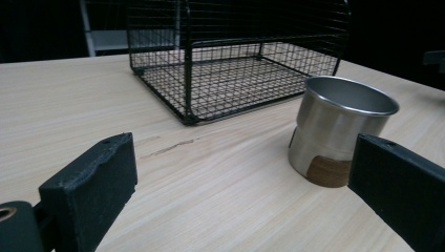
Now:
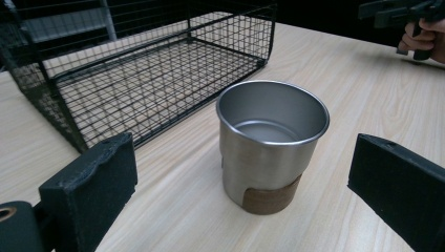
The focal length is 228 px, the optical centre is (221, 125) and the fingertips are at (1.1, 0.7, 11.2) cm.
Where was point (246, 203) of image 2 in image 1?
[310, 170]
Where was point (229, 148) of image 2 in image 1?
[310, 117]
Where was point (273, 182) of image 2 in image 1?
[340, 151]
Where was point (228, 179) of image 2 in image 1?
[298, 149]
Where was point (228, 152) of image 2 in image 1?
[307, 121]
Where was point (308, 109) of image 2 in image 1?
[375, 101]
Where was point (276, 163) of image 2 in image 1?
[347, 130]
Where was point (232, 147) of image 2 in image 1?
[314, 114]
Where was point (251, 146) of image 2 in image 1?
[331, 111]
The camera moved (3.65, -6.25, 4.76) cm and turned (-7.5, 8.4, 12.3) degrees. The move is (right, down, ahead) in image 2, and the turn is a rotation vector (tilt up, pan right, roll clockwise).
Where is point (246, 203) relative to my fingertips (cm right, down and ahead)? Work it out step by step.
Same point in image 1: (310, 170)
Lens distortion: small
Corrected for the turn = (310, 170) rotated by (7.5, -8.4, -12.3) degrees = (277, 123)
Disparity in y = 123 - 203 = -80 px
Pixels from centre = 123 - 125 = -2 px
Depth = (focal length * move down - pixels from centre * move ahead) / disparity = (228 * (-6.25) - (-2) * 4.76) / (-80) = (-1425 - (-9.52)) / (-80) = -1415.48 / (-80) = 17.7 cm
Right of the camera = (x - centre x) * depth / focal length = (246 - 221) * 17.7 / 228 = 1.9 cm
Down from the camera = (y - centre y) * depth / focal length = (203 - 125) * 17.7 / 228 = 6.1 cm
From the fingertips = (right, down, depth) - fingertips = (1.9, 6.1, 17.7) - (1.1, 0.7, 11.2) = (0.8, 5.4, 6.5) cm
Between the fingers? no
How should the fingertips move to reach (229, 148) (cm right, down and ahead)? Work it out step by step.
Same point in image 1: (310, 117)
Lens distortion: small
Corrected for the turn = (310, 117) rotated by (7.5, -8.4, -12.3) degrees = (268, 73)
Disparity in y = 73 - 148 = -75 px
Pixels from centre = 73 - 125 = -52 px
Depth = (focal length * move down - pixels from centre * move ahead) / disparity = (228 * (-6.25) - (-52) * 4.76) / (-75) = (-1425 - (-247.52)) / (-75) = -1177.48 / (-75) = 15.7 cm
Right of the camera = (x - centre x) * depth / focal length = (229 - 221) * 15.7 / 228 = 0.6 cm
Down from the camera = (y - centre y) * depth / focal length = (148 - 125) * 15.7 / 228 = 1.6 cm
From the fingertips = (right, down, depth) - fingertips = (0.6, 1.6, 15.7) - (1.1, 0.7, 11.2) = (-0.5, 0.9, 4.5) cm
Between the fingers? no
